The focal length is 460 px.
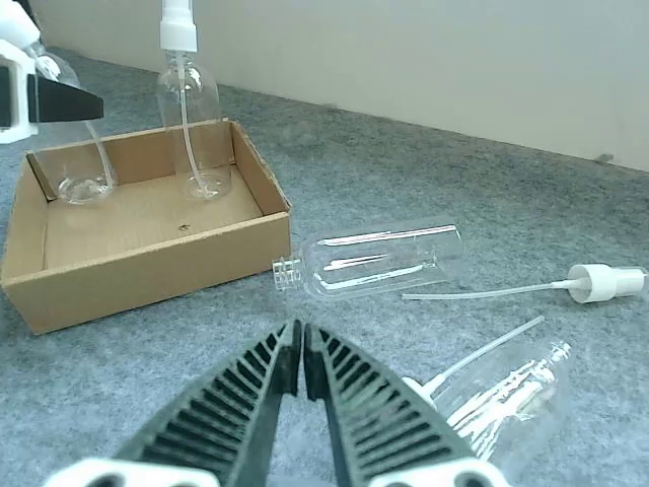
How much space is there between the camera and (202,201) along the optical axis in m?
0.354

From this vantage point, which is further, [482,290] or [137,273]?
[482,290]

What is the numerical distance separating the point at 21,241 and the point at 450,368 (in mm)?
256

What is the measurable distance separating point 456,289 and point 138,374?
0.616ft

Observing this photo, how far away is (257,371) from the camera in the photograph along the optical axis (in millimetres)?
108

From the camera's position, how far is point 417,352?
0.248 m

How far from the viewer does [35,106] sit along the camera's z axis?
231mm

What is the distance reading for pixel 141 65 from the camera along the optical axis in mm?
591

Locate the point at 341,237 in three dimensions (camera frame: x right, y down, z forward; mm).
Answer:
(4, -4, 324)

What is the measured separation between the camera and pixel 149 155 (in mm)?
365

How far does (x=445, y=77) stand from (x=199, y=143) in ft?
0.784

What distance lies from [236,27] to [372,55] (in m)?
0.160

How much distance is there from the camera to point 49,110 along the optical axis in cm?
24.0

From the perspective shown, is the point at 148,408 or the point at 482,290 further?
the point at 482,290

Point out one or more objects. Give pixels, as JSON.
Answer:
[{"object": "uncapped clear bottle", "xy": [385, 258]}]

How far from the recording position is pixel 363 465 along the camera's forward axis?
0.081 m

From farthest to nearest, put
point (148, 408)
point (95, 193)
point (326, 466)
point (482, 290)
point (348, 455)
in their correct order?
point (95, 193) > point (482, 290) > point (148, 408) > point (326, 466) > point (348, 455)

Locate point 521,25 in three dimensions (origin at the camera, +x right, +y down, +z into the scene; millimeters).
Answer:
(152, -179, 376)
